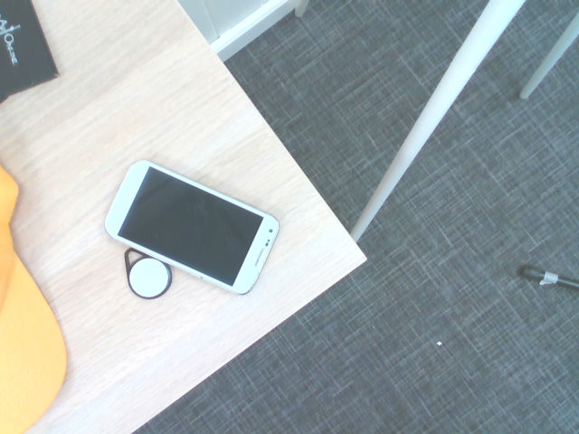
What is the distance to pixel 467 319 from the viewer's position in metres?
1.23

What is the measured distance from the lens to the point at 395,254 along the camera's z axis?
123.6 centimetres

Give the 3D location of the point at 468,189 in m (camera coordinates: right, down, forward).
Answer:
(0.399, -0.051, 1.240)

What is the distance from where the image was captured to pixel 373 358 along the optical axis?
122.6 cm

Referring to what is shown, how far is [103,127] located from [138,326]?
0.17m

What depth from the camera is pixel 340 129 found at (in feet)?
4.14

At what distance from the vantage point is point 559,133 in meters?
1.25

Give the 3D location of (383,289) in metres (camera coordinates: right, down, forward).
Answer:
(0.208, 0.175, 1.233)

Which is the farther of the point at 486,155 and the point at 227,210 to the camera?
the point at 486,155

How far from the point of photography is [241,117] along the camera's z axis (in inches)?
17.79

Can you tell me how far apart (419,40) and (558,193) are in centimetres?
46.8

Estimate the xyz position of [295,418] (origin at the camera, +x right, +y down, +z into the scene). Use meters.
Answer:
(0.010, 0.457, 1.222)

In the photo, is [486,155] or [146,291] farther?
[486,155]

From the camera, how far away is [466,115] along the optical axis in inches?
48.98

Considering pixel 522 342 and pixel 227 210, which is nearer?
pixel 227 210

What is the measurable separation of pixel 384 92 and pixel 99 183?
926mm

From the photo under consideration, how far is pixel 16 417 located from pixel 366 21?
109.9cm

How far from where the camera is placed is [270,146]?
0.45 metres

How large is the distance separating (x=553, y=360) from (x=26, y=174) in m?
1.16

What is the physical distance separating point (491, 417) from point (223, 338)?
3.219ft

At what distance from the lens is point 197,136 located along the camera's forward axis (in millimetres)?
452
